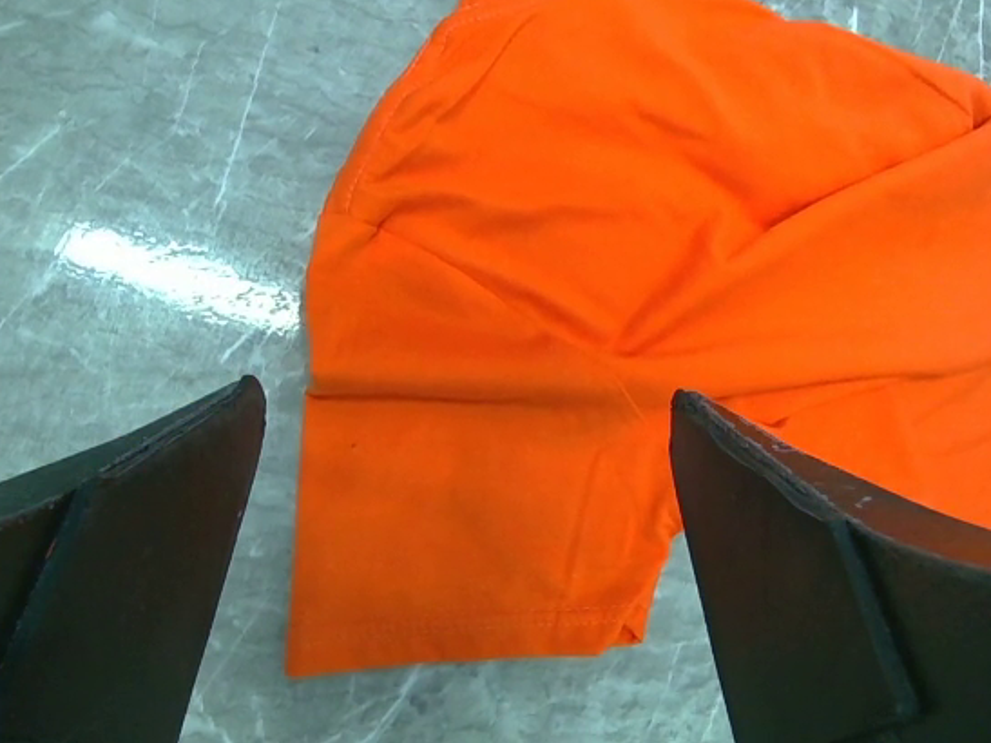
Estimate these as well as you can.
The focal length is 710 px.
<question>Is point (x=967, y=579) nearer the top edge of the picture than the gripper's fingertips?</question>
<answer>No.</answer>
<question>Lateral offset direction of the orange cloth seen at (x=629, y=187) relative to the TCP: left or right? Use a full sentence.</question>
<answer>Horizontally, the orange cloth seen at (x=629, y=187) is offset from the gripper to the right.</answer>
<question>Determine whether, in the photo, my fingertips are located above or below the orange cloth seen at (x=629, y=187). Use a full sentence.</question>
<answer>The fingertips appear below the orange cloth seen at (x=629, y=187) in the photo.</answer>
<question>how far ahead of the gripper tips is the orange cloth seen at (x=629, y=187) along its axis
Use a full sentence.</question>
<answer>The forward distance from the fingertips along the tool axis to the orange cloth seen at (x=629, y=187) is 0.168 metres.</answer>
